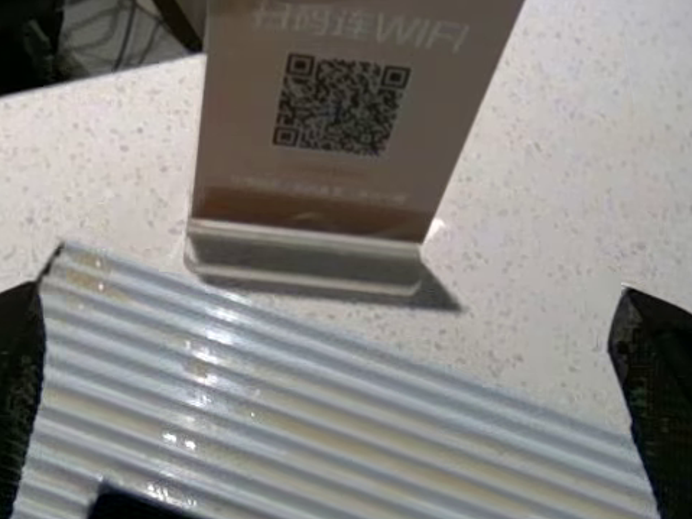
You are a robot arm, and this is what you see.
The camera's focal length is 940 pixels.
Q: What's nearer the camera in this picture, the surface at (x=123, y=75) or the surface at (x=383, y=125)? Answer in a sentence.
A: The surface at (x=383, y=125) is nearer.
Q: What distance is the surface at (x=545, y=508) from the camera at, in metres? Tell me briefly.
A: Depth: 0.176 m.
Q: Compute the depth of the surface at (x=389, y=259) in camera coordinates. In metres, please. Tell me briefly.
A: Somewhere near 0.414 m.
Q: Measure how far the surface at (x=123, y=75) and the surface at (x=272, y=41) are from each other. In metres, please. Tell me briefly.
A: Looks like 0.149 m.
Q: Tell me if the surface at (x=272, y=41) is nearer to the camera than 0.2 m.
A: No
Q: Tell me the distance between the surface at (x=634, y=159) and the surface at (x=533, y=107). In metres, please. Answer in a sentence.
A: I'd say 0.057 m.
